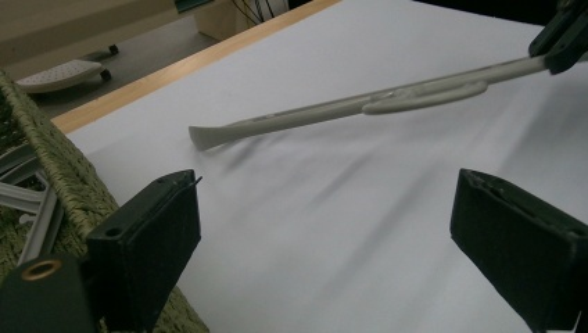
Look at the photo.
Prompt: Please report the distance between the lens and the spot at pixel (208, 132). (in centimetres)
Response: I'd say 30.3cm.

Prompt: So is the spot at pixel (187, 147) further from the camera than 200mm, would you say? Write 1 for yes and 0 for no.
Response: 1

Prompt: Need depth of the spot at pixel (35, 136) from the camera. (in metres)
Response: About 0.177m from the camera.

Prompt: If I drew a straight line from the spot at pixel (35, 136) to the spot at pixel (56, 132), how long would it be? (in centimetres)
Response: Estimated: 10.0cm.

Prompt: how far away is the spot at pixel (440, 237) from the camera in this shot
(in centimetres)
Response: It's roughly 24.2cm from the lens.

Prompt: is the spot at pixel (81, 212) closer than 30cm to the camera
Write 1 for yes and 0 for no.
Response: 1

